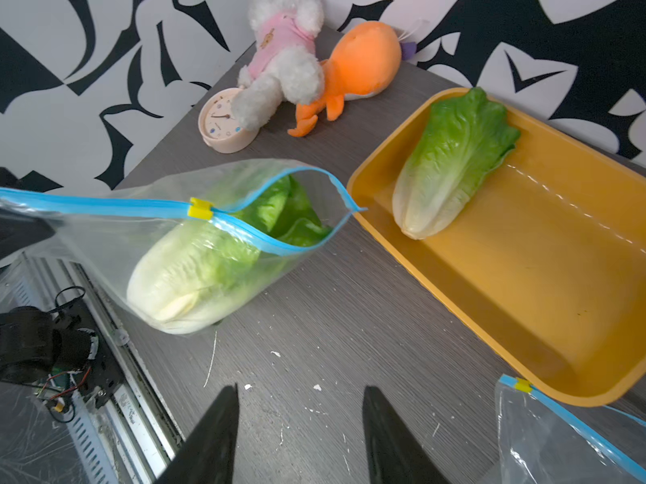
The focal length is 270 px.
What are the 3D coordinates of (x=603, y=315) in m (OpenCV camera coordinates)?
(0.324, 0.080, 0.335)

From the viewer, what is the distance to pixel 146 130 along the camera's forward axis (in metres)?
0.63

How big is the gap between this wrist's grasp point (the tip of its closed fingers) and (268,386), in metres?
0.34

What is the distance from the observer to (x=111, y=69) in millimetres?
524

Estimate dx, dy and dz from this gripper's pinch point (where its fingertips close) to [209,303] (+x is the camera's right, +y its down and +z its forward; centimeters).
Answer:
(-6.8, -1.5, 7.4)

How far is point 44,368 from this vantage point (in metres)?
0.37

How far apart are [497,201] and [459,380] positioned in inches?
9.31

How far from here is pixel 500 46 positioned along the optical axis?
0.42 m

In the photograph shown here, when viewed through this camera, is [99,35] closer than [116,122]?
Yes

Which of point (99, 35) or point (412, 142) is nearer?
point (412, 142)

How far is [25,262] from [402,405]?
0.80 m

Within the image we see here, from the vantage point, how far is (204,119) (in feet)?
1.79

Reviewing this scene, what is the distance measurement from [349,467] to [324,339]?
0.15m

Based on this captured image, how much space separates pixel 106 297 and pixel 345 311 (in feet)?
1.49

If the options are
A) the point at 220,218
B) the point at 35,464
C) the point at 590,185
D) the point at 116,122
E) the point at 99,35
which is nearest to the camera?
the point at 220,218

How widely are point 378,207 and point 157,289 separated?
34.2 cm

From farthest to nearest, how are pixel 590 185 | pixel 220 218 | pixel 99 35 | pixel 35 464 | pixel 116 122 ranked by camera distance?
1. pixel 116 122
2. pixel 99 35
3. pixel 35 464
4. pixel 590 185
5. pixel 220 218

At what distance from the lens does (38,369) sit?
35.9 centimetres

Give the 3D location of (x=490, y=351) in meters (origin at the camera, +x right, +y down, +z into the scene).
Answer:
(0.211, 0.130, 0.356)

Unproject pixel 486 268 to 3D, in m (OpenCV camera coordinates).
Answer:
(0.219, 0.033, 0.380)

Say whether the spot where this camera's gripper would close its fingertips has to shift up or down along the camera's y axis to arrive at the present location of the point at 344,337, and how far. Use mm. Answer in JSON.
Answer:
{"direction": "down", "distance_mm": 77}

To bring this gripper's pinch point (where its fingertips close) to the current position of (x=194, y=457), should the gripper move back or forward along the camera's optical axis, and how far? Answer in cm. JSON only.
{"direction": "back", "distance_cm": 3.3}

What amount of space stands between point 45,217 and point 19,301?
63.7 centimetres

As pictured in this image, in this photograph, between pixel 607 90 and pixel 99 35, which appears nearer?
pixel 607 90

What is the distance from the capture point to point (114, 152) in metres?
0.60

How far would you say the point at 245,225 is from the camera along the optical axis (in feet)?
0.53

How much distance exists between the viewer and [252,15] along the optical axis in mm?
526
